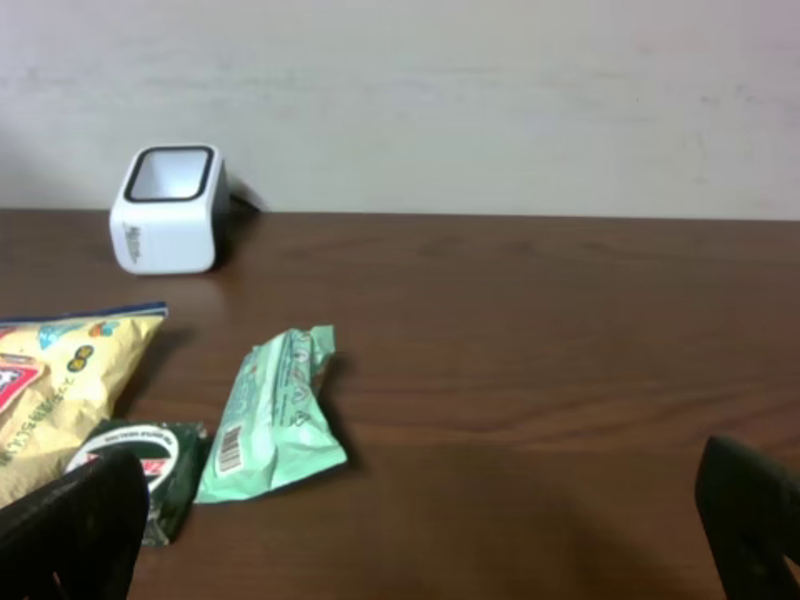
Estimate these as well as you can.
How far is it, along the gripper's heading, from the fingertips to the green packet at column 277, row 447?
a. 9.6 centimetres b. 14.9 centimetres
b

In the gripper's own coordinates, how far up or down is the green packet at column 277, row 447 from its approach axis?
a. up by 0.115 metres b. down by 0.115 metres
b

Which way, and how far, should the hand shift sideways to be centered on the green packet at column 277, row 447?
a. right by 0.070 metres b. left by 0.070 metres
b

